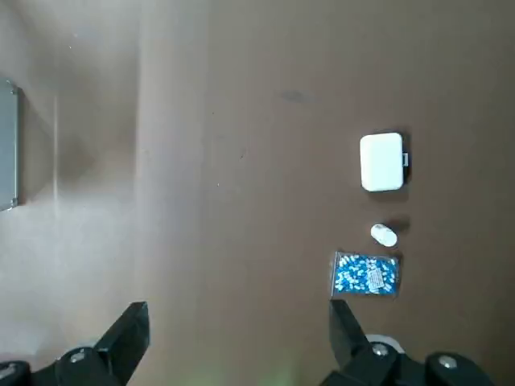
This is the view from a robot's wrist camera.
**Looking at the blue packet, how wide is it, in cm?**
roughly 8.3 cm

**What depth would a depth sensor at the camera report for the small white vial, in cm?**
Approximately 60.4 cm.

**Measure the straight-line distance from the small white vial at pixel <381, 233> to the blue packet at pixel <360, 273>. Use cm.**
That's roughly 10.3 cm.

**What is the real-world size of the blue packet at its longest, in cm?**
Around 13.5 cm long.

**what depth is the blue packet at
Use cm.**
64.8 cm or so.

